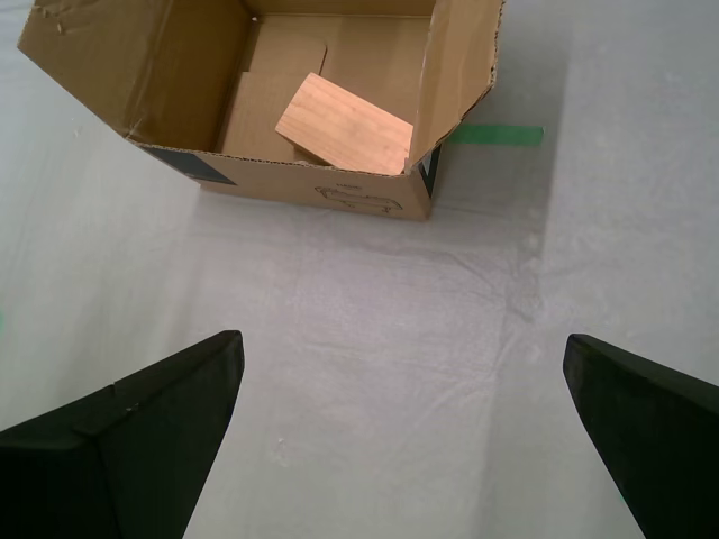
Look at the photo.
Using depth, how far is point (670,444) from point (318,136)? Round it. Don't use digits. Eleven inches
Checking: how far is point (280,262) from point (530,151)? Round it. Don't use digits. Eight inches
What depth would a depth sensor at the camera report for point (327,268)? Round it. Don't use digits. Thirteen inches
Farther one, point (595,211) or point (280,262)? Point (280,262)
How far into the scene is point (670,444), counting from the camera? Round it. Don't use digits. Three inches
How far away from the viewer does point (530,151) sit? Round it. Don't use digits. Thirteen inches
